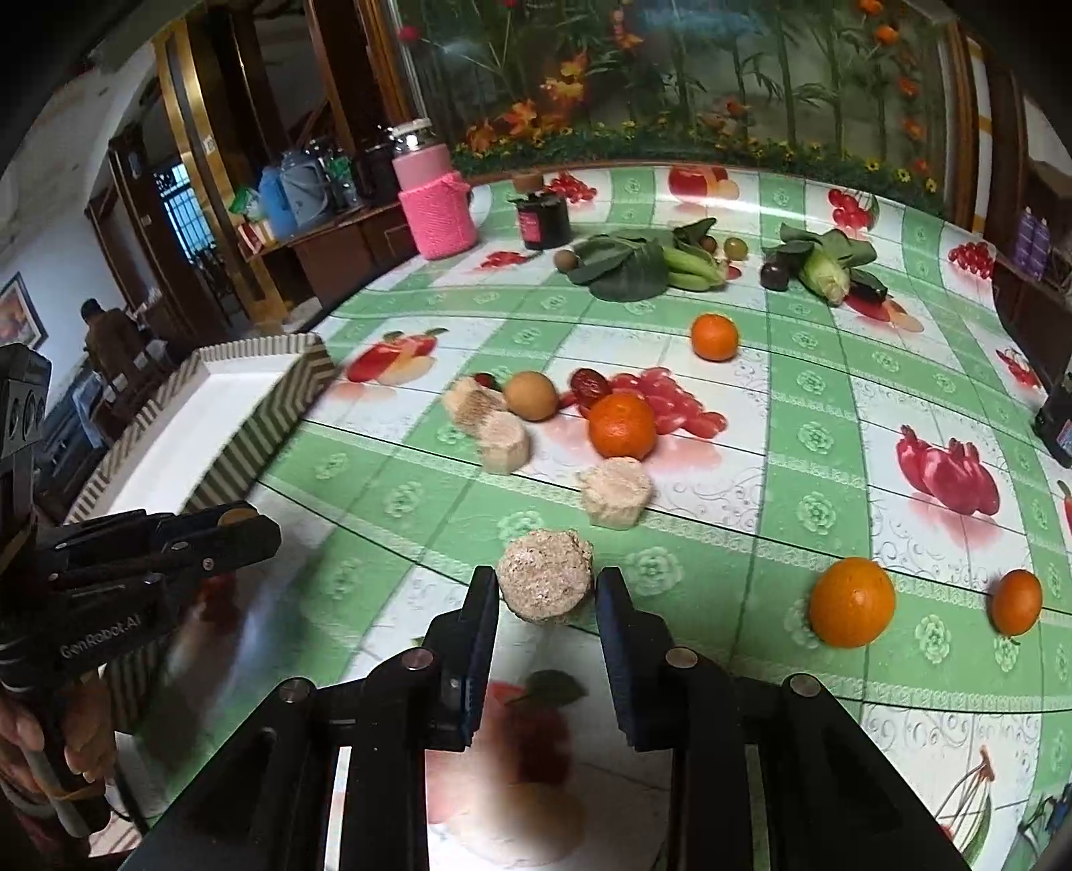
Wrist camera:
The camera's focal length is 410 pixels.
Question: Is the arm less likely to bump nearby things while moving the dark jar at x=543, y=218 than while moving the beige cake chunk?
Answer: no

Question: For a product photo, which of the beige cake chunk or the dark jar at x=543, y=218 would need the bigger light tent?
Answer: the dark jar

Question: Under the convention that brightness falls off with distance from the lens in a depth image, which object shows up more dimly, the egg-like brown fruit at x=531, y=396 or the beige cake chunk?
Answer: the egg-like brown fruit

